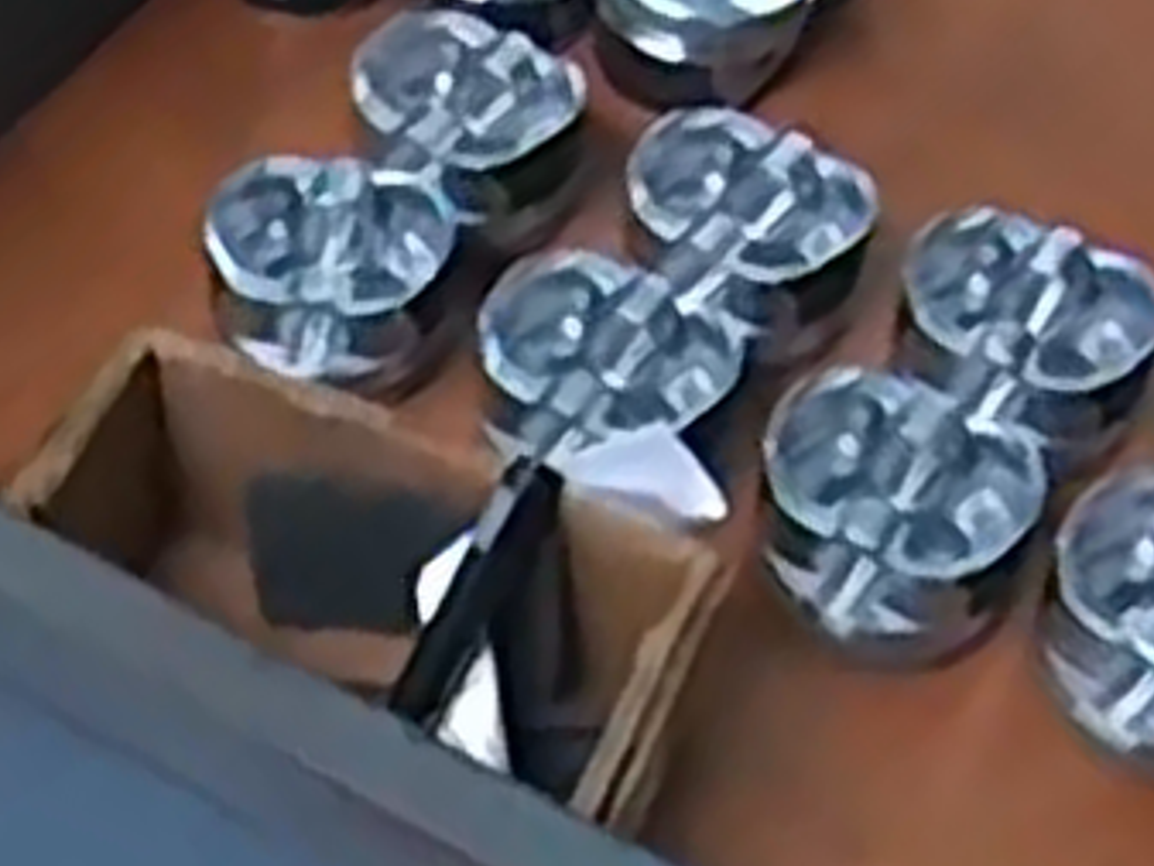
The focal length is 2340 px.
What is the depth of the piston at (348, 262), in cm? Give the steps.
Edges: (204, 255), (464, 255)
Real size ~ 9.2 cm
Size in the image = 464 - 204 = 260 px
Distance = focal length * real size / size in the image = 2340 * 9.2 / 260 = 82.8 cm
